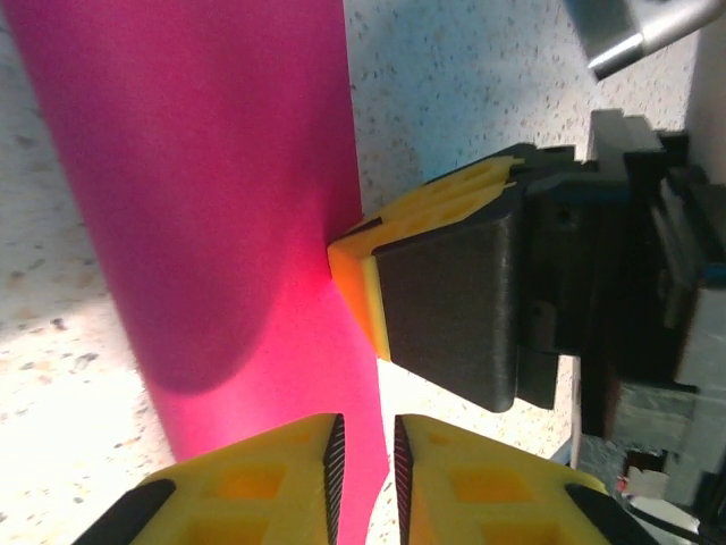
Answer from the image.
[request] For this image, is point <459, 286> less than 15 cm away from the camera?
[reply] yes
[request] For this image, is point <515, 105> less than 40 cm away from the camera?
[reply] yes
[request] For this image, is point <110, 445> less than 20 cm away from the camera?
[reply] yes
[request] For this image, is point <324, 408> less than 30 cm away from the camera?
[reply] yes
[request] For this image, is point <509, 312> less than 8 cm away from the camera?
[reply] no
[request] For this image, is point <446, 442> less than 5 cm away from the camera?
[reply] no
